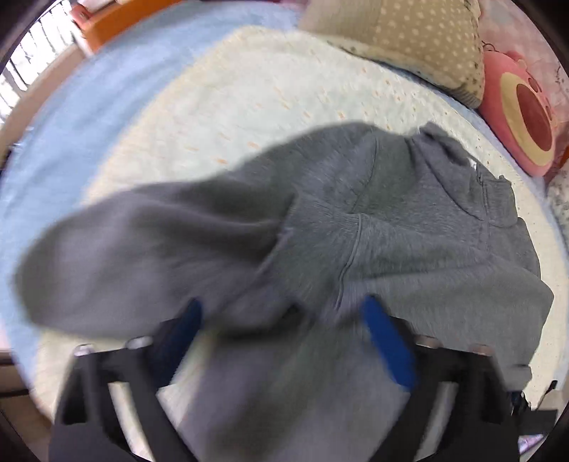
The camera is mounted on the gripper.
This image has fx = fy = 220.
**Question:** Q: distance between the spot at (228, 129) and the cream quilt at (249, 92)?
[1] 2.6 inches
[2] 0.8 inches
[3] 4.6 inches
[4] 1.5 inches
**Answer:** 1

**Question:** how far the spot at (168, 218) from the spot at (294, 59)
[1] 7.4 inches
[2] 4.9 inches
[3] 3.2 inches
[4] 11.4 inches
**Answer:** 4

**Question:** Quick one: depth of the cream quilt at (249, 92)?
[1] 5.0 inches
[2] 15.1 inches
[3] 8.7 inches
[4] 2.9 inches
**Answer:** 3

